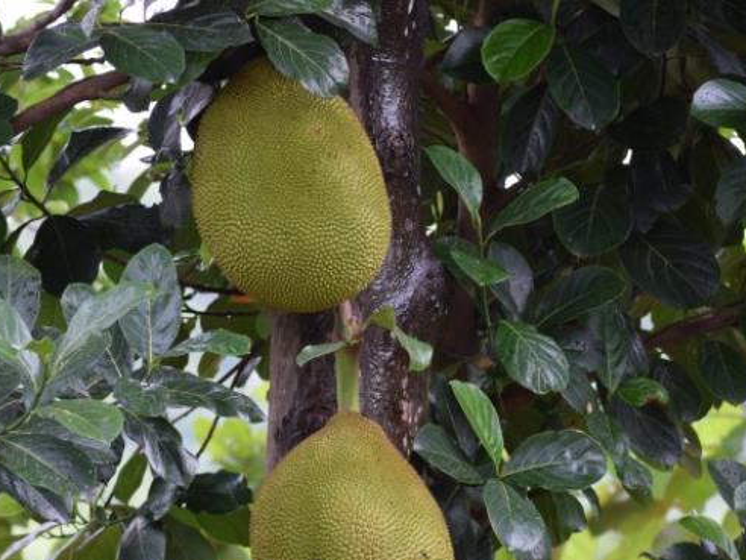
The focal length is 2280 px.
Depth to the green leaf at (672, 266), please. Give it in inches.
125.0 in

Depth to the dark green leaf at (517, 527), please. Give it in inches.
112.5 in

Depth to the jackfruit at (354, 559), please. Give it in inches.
106.8 in

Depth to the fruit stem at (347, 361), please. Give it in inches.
114.9 in

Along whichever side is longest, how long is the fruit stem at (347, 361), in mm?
138 mm

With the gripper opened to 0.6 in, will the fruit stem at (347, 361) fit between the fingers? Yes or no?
no

